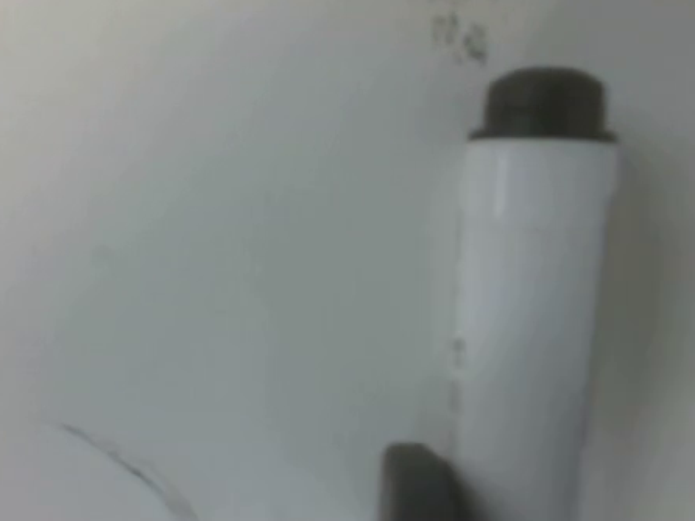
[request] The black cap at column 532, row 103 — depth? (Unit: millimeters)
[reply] 108 millimeters
